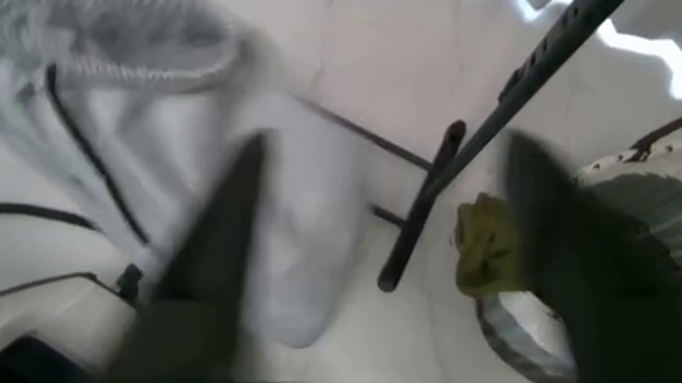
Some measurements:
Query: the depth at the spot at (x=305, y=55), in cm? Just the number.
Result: 117.8
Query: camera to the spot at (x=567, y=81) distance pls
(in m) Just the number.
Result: 1.222
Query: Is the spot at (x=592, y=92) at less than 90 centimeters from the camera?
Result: no
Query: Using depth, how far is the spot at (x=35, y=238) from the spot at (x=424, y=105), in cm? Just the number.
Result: 86.5
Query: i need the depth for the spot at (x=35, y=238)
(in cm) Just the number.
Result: 100.3
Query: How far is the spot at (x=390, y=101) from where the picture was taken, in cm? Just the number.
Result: 116.0
